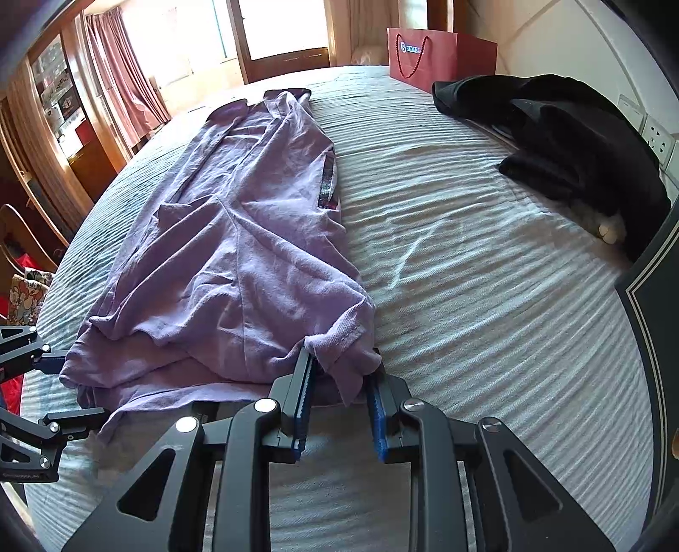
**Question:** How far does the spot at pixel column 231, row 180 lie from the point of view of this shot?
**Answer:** 21.2cm

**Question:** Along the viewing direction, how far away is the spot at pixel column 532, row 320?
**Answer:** 13.0cm

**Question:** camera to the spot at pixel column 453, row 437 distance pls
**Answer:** 6.6cm

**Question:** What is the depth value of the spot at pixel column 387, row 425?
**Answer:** 7.2cm

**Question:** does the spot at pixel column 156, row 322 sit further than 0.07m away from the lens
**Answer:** Yep

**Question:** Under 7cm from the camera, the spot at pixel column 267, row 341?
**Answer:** Nope

